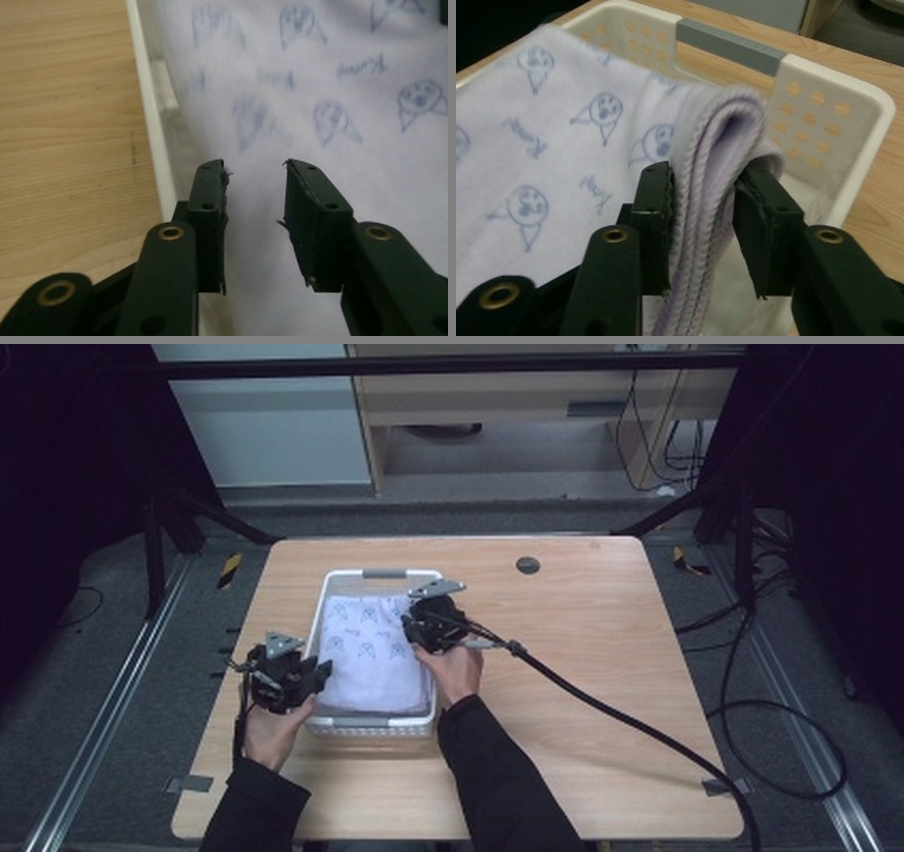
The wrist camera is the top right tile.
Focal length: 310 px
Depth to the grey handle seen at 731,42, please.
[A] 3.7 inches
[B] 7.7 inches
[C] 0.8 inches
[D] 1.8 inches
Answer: [B] 7.7 inches
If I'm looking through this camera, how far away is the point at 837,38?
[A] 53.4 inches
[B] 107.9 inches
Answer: [A] 53.4 inches
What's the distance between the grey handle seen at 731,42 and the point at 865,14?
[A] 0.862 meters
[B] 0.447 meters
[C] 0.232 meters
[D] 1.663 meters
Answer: [D] 1.663 meters
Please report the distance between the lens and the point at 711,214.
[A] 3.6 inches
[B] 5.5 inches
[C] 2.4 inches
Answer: [A] 3.6 inches
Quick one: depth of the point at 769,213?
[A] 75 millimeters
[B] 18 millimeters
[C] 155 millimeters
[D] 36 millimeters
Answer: [A] 75 millimeters
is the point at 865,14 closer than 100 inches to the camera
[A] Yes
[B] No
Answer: [A] Yes
